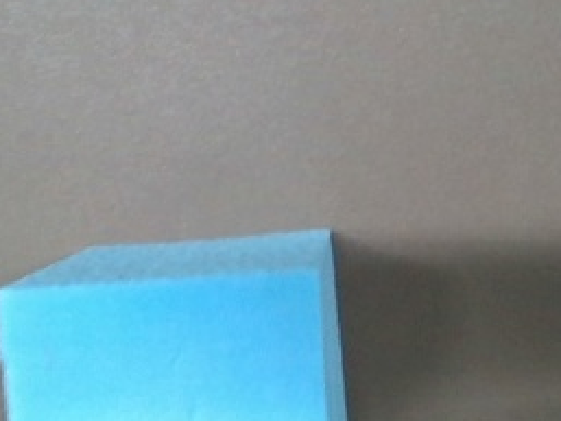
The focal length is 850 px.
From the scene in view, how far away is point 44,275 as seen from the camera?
0.162 m

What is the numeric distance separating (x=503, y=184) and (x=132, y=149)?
0.289ft

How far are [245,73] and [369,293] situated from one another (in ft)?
0.196

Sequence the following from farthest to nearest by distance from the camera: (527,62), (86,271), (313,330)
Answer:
(527,62) > (86,271) > (313,330)

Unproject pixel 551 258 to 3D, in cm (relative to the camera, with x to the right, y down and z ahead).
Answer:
(6.3, 1.1, 19.8)

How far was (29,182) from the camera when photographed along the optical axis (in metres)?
0.206

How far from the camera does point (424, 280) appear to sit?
201mm

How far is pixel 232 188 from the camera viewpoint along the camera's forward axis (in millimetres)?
202

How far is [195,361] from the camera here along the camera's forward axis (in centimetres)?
13.6

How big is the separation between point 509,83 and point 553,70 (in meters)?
0.010

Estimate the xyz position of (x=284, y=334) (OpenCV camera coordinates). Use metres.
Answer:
(0.001, 0.019, 0.135)

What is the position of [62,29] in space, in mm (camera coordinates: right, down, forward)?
(-53, -44, 202)

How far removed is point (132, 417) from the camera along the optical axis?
0.452ft

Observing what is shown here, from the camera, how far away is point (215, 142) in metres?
0.201

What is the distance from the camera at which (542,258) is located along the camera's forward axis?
199 millimetres

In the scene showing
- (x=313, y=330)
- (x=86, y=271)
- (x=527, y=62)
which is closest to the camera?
(x=313, y=330)

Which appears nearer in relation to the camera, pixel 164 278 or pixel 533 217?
pixel 164 278

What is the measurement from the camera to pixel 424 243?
20.0 cm

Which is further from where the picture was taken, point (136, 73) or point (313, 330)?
point (136, 73)

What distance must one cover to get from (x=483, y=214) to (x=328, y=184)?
0.121 ft

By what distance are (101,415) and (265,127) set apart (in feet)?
0.279

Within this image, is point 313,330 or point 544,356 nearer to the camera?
point 313,330
